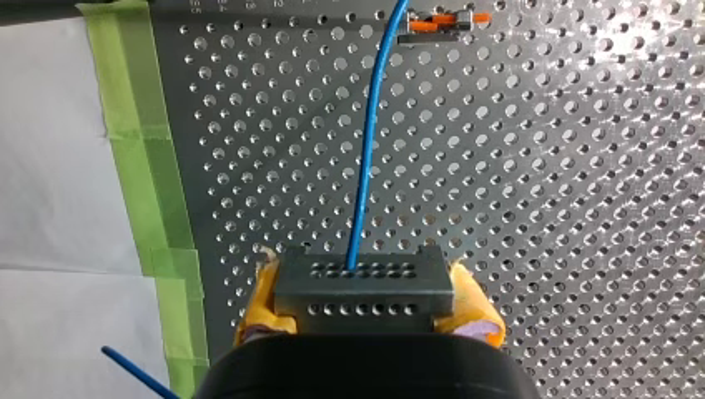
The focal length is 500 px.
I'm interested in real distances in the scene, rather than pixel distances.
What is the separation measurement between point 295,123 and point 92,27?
162mm

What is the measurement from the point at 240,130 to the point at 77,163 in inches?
5.46

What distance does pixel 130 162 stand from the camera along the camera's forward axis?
397mm

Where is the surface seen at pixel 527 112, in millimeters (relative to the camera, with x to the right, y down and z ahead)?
(123, -72, 356)

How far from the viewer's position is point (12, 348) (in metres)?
0.481

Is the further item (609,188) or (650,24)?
(609,188)

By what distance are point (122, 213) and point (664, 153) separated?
41.7cm

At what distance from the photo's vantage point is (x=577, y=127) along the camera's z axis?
1.169 ft

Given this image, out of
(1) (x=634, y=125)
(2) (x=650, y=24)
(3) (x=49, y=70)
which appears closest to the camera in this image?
(2) (x=650, y=24)

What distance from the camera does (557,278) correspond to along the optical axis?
1.300 ft

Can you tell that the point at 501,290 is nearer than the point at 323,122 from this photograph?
No

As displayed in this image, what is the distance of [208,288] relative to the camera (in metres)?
0.429

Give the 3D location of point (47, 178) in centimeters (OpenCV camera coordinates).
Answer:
(-25.0, -2.8, 41.0)

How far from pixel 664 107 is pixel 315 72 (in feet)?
0.801

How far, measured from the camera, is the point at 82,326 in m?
0.460

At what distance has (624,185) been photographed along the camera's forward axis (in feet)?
1.204

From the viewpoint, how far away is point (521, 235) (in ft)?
1.270

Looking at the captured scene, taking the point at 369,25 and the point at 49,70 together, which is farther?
the point at 49,70

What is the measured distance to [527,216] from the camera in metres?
0.382

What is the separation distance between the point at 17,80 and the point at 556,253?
0.436m

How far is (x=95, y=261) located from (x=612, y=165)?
42.1cm

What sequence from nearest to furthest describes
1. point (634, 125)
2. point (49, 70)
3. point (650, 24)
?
point (650, 24), point (634, 125), point (49, 70)

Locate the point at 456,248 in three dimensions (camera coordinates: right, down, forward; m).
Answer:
(0.080, 0.028, 0.396)
